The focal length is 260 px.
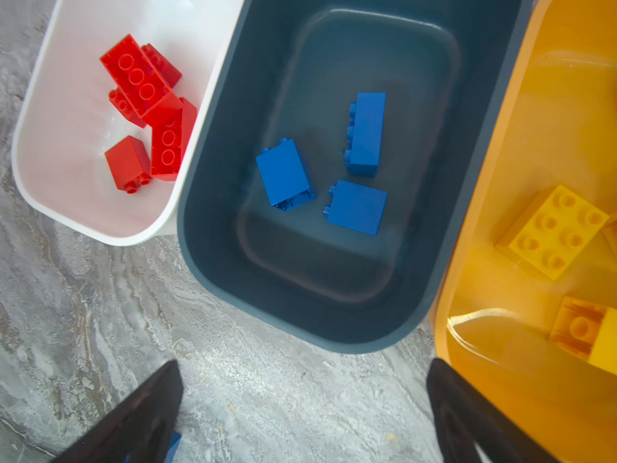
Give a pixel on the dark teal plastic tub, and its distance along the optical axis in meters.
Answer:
(329, 280), 0.211 meters

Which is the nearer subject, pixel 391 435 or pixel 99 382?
pixel 391 435

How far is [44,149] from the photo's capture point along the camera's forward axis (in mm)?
217

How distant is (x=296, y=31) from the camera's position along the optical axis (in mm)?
218

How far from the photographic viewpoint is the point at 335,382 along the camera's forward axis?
0.691 ft

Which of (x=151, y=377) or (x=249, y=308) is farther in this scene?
(x=249, y=308)

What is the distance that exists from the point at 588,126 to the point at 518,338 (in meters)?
0.145

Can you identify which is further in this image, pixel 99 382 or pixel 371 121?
pixel 99 382

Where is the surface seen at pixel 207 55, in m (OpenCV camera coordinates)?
(-0.097, -0.157, 0.242)

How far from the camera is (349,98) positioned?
21.4 cm

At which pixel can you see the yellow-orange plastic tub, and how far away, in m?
(491, 161), 0.135 m

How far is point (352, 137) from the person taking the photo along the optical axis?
7.17 inches

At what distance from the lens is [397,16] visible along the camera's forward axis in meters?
0.206

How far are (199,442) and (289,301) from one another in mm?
160

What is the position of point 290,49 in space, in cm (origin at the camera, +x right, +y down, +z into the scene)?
(-1.5, -14.7, 22.0)

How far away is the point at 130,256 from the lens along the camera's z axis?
0.830ft

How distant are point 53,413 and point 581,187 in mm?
497

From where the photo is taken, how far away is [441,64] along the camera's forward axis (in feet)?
0.656

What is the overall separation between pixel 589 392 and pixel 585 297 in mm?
57
